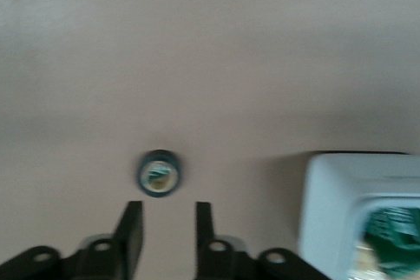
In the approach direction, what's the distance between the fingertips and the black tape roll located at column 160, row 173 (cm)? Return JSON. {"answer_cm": 21.5}
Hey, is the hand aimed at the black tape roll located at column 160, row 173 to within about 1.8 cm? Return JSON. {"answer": false}
